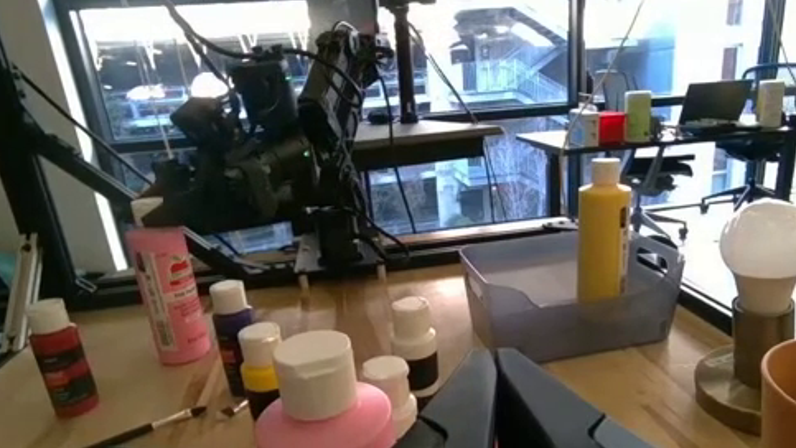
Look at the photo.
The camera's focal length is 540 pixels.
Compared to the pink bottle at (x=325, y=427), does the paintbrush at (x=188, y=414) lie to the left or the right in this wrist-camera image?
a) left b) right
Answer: a
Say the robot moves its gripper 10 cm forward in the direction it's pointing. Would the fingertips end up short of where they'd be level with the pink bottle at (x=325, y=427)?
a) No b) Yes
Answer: a
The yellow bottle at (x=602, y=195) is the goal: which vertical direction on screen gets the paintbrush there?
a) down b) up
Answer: b
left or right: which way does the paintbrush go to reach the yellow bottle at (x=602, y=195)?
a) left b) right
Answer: b
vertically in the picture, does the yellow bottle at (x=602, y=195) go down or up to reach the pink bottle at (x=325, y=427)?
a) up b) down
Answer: b
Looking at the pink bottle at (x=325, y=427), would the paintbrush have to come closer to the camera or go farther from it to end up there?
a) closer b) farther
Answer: a
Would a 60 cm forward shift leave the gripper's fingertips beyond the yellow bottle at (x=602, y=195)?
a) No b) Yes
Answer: b
